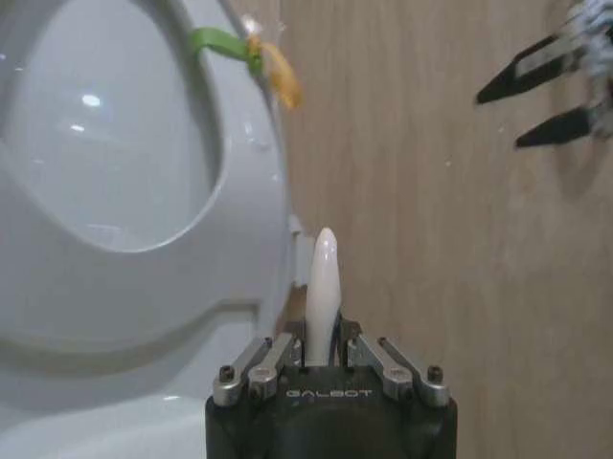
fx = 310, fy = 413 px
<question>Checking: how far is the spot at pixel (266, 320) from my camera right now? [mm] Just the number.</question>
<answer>392</answer>
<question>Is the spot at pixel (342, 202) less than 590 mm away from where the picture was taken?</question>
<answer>no</answer>
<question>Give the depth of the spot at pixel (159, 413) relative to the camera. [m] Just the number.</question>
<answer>0.315</answer>
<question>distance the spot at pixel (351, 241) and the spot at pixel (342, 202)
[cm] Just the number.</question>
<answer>8.0</answer>
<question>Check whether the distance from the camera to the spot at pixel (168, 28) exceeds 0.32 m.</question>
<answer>yes</answer>
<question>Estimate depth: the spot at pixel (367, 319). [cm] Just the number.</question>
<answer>69.1</answer>
